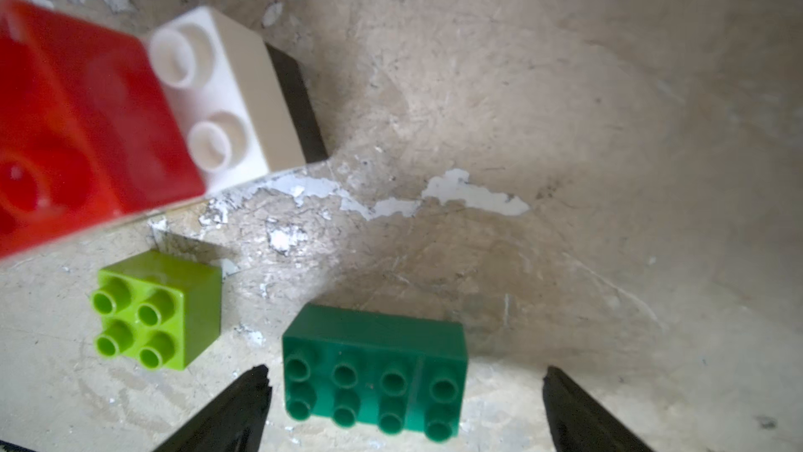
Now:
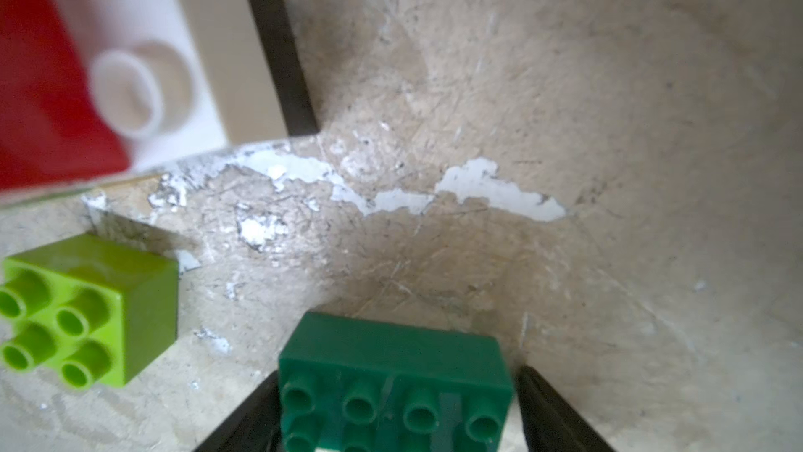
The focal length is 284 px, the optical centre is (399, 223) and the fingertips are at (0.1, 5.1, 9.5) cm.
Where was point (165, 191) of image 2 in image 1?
[212, 213]
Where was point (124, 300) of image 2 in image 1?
[185, 297]
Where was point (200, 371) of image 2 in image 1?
[239, 361]
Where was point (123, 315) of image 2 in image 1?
[184, 309]
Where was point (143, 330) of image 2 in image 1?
[197, 323]
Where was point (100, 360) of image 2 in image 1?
[168, 346]
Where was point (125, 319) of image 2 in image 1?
[185, 313]
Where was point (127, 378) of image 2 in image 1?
[185, 363]
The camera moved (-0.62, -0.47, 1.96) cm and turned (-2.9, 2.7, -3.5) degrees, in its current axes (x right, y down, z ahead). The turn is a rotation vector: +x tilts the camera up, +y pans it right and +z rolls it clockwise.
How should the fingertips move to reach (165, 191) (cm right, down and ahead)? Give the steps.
Match in image 1: (212, 213)
Lens distortion: small
Without the rotation = (212, 213) rotated by (2.9, -2.7, 3.5) degrees = (193, 186)
Disparity in x = 193 - 165 = 28 px
Pixels from centre = 193 - 399 = -206 px
Depth = (focal length · move right - pixels from centre · move ahead) / disparity = (284 · (-0.62) - (-206) · 1.96) / 28 = (-176.08 - (-403.76)) / 28 = 227.68 / 28 = 8.1 cm
Right of the camera = (x - centre x) · depth / focal length = (165 - 399) · 8.1 / 284 = -6.7 cm
Down from the camera = (y - centre y) · depth / focal length = (191 - 223) · 8.1 / 284 = -0.9 cm
Offset = (right, down, depth) - fingertips = (-6.7, -0.9, 8.1) - (0.1, 5.1, 9.5) = (-6.8, -6.0, -1.4) cm
Between the fingers? no
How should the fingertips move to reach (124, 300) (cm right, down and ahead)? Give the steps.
Match in image 1: (185, 297)
Lens distortion: small
Without the rotation = (185, 297) rotated by (2.9, -2.7, 3.5) degrees = (162, 270)
Disparity in x = 162 - 124 = 38 px
Pixels from centre = 162 - 399 = -237 px
Depth = (focal length · move right - pixels from centre · move ahead) / disparity = (284 · (-0.62) - (-237) · 1.96) / 38 = (-176.08 - (-464.52)) / 38 = 288.44 / 38 = 7.6 cm
Right of the camera ≈ -7.4 cm
Down from the camera ≈ 1.9 cm
Offset = (right, down, depth) - fingertips = (-7.4, 1.9, 7.6) - (0.1, 5.1, 9.5) = (-7.5, -3.2, -1.9) cm
Between the fingers? no
